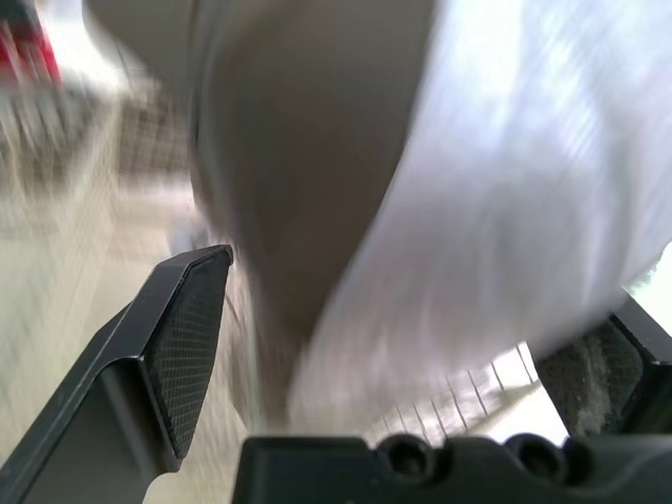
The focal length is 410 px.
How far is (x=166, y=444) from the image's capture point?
0.223 ft

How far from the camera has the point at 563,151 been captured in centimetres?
6.3

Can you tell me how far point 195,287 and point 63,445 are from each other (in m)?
0.034

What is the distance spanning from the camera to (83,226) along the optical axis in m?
0.333

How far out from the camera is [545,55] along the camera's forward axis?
0.215 feet

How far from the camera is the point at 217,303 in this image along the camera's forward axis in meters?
0.094

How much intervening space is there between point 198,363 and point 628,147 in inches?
3.29

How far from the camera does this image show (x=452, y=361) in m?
0.068

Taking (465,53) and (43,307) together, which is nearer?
(465,53)

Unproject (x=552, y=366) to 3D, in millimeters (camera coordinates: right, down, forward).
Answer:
(44, 24, 83)

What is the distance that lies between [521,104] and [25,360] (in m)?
0.329

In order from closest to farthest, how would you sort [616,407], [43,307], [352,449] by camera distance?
[352,449], [616,407], [43,307]

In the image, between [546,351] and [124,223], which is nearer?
[546,351]

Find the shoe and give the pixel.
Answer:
(368,158)

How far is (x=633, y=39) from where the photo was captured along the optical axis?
0.206 ft

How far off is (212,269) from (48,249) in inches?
12.41

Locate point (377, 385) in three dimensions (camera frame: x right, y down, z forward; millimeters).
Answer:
(8, 26, 79)

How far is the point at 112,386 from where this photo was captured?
60 millimetres
